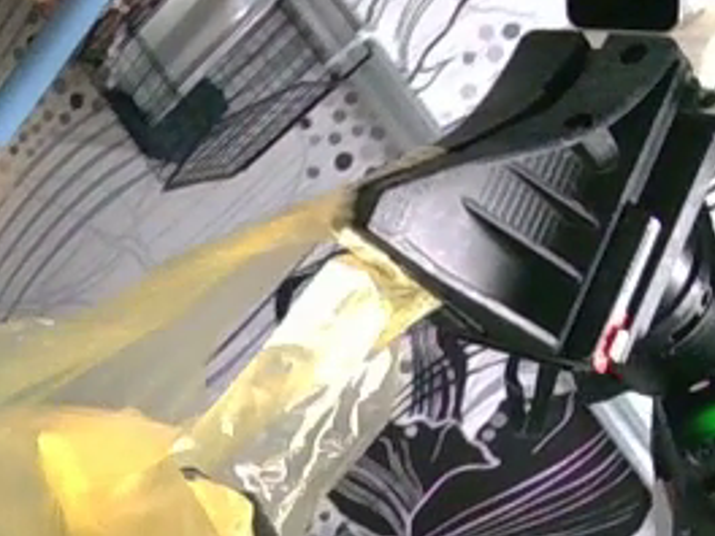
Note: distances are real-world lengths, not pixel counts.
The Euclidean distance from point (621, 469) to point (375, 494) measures 21.3 cm.
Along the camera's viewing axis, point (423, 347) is 89.9 cm out.
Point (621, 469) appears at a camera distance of 85.4 cm.
